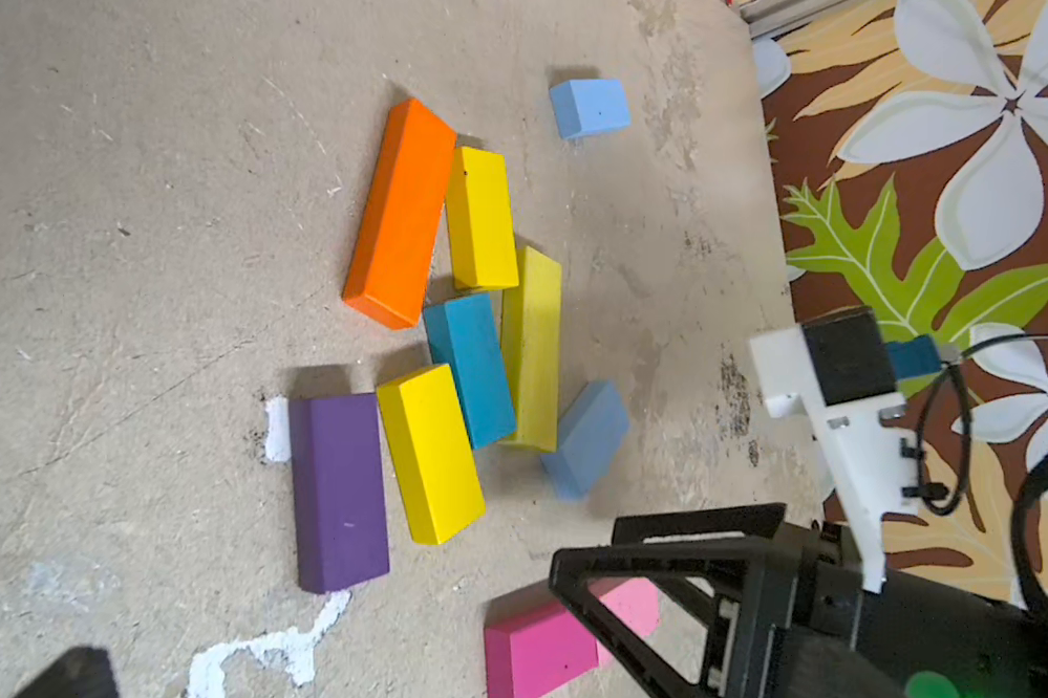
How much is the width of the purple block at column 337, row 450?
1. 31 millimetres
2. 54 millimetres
1
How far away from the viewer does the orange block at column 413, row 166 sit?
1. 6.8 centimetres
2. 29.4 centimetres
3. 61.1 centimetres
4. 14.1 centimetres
2
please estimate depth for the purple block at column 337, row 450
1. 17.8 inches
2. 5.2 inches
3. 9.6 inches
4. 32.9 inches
3
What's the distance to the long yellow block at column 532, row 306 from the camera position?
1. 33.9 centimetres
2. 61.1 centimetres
1
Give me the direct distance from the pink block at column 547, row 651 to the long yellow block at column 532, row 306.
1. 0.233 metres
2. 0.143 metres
2
